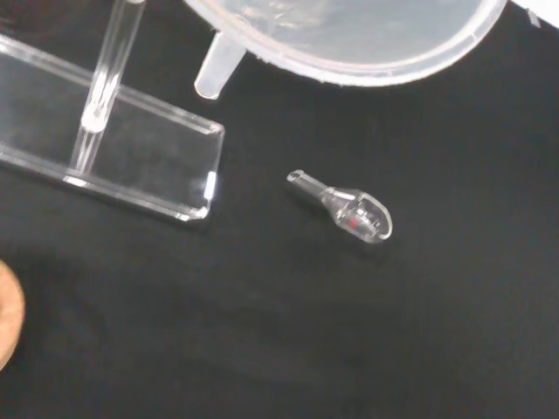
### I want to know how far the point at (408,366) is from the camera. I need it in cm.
About 43.9 centimeters

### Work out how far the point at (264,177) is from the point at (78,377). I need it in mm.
About 223 millimeters

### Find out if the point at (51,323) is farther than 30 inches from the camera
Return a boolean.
False

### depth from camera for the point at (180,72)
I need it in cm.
About 48.6 centimeters

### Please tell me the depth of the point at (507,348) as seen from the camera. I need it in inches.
About 19.8 inches

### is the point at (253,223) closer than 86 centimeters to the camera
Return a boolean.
True

